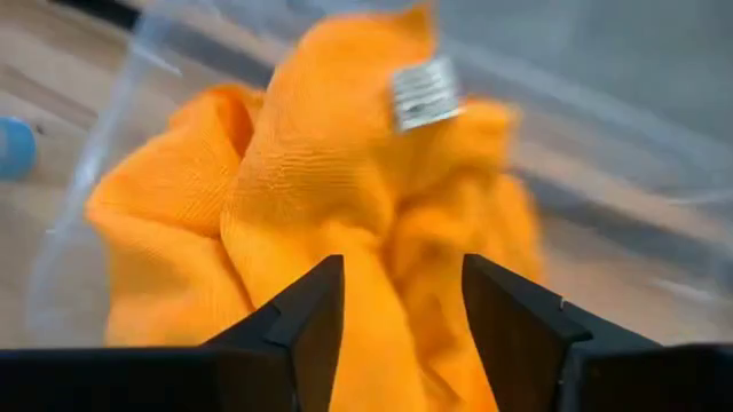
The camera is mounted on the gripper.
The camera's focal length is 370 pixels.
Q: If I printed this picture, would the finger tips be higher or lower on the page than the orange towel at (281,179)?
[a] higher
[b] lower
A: [b]
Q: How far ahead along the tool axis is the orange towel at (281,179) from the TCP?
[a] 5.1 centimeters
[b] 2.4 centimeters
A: [b]
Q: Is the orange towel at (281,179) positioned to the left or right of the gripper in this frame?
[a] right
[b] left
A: [b]
